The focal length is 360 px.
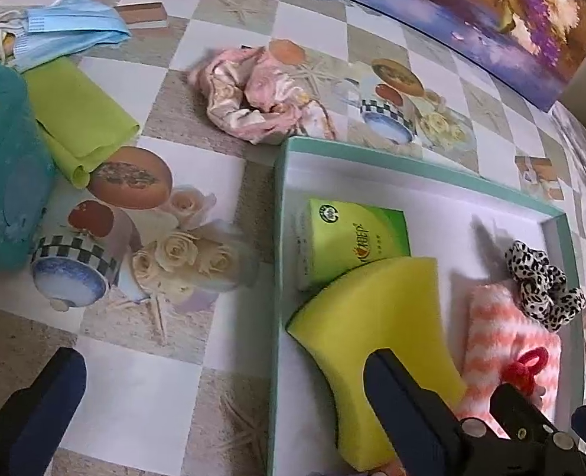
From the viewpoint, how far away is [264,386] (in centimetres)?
17.7

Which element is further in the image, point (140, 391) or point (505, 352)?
point (505, 352)

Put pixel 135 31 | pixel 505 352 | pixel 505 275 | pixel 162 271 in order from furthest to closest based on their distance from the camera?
pixel 505 275 → pixel 135 31 → pixel 505 352 → pixel 162 271

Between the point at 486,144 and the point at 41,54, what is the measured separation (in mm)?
370

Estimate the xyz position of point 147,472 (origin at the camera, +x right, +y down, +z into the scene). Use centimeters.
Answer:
(-6.7, 11.7, 14.2)

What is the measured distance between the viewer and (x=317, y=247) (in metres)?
0.181

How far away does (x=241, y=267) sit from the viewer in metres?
0.193

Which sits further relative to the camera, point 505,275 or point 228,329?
point 505,275

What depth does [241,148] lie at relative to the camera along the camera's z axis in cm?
21.7

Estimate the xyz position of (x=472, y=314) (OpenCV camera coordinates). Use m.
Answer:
(0.123, 0.049, 0.219)

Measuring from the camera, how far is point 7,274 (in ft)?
0.486

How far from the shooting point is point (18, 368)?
13.5cm

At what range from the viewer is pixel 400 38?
320mm

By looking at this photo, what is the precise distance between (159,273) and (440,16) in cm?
38.4

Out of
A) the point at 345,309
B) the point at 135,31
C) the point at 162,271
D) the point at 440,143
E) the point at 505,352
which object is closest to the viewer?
the point at 345,309

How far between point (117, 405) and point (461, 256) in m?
0.239

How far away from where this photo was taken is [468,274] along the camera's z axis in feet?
0.795

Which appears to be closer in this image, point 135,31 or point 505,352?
point 505,352

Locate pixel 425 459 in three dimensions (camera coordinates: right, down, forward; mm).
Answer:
(35, 52, 72)

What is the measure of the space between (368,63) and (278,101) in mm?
131

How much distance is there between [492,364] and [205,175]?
212mm

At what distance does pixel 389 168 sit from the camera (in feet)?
0.734
